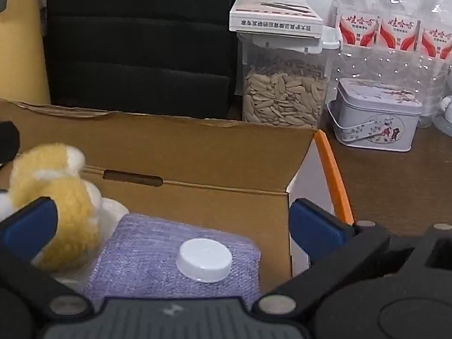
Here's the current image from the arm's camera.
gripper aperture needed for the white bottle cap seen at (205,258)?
about 2.9 centimeters

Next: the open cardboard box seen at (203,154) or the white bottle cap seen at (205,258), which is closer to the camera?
the white bottle cap

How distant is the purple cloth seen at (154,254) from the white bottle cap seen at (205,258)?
about 3.1 centimeters

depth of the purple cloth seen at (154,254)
about 19.2 centimeters

